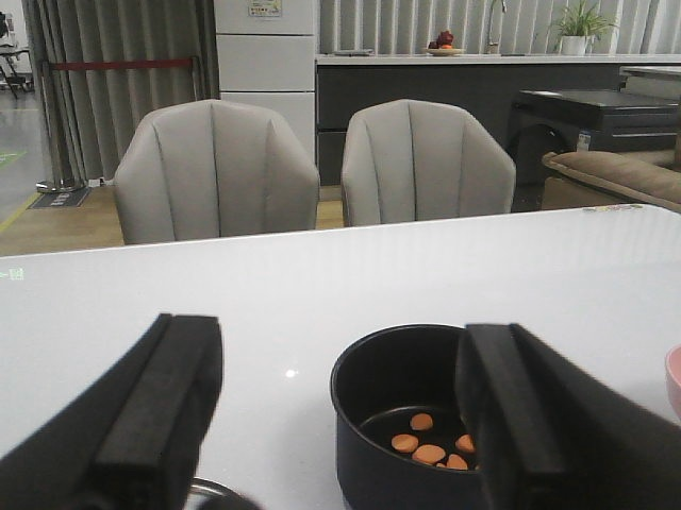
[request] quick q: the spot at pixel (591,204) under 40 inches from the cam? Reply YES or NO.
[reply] NO
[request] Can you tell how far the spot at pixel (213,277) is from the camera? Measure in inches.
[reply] 29.4 inches
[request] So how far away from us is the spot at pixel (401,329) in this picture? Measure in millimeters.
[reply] 456 millimeters
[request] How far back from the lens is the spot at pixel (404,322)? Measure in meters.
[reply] 0.639 meters
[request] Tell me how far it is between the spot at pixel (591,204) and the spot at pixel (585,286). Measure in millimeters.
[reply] 1102 millimeters
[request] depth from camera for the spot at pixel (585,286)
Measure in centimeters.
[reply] 73.6 centimeters
